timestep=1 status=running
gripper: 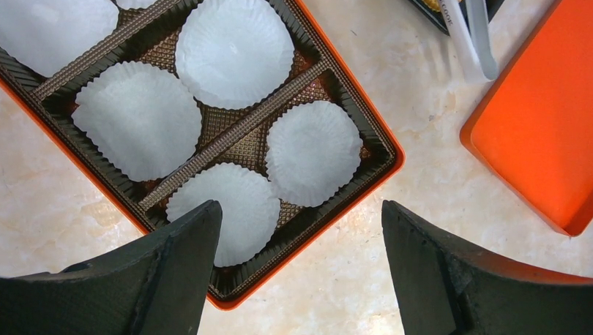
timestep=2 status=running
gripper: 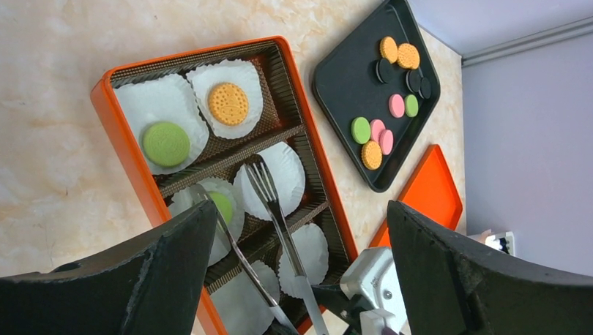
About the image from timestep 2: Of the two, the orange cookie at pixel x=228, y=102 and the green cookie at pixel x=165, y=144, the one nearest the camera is the green cookie.
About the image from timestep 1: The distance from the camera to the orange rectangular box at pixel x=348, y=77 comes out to 251 mm.
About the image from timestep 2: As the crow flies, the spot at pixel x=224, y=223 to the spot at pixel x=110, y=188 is 115 mm.
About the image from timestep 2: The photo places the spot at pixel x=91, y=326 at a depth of 63 mm.
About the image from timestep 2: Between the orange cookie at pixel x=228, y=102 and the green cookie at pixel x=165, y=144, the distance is 85 mm.
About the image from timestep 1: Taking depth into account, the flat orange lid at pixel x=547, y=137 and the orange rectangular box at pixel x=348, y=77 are 271 mm apart.
